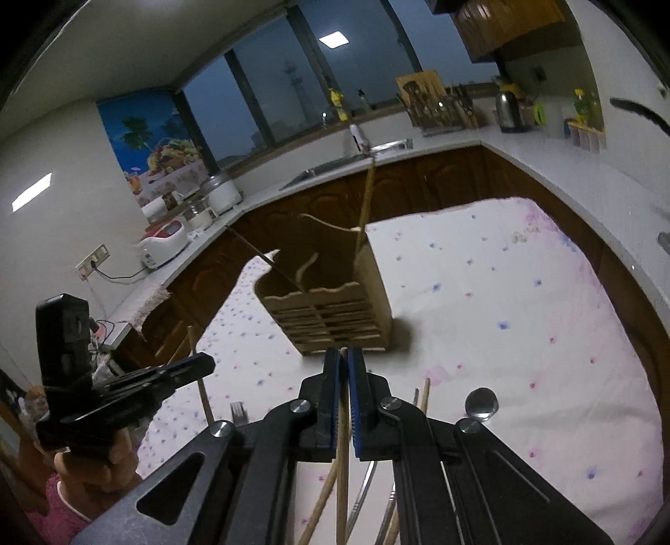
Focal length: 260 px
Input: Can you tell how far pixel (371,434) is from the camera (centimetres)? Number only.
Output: 7.0
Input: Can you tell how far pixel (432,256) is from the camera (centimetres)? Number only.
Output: 45.6
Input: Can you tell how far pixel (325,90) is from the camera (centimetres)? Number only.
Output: 151.5
